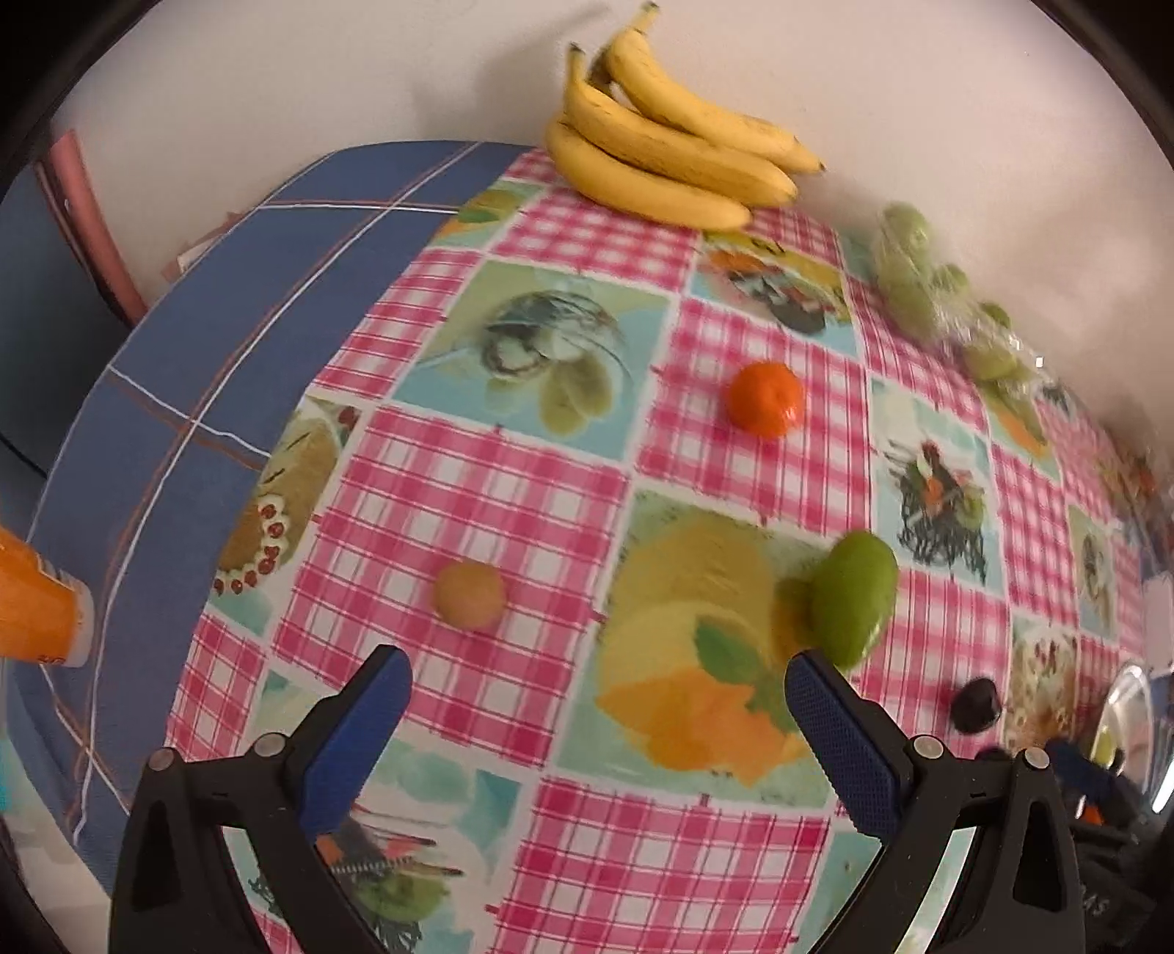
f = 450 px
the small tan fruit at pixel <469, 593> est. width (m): 0.028
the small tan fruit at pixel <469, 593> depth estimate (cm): 14.7
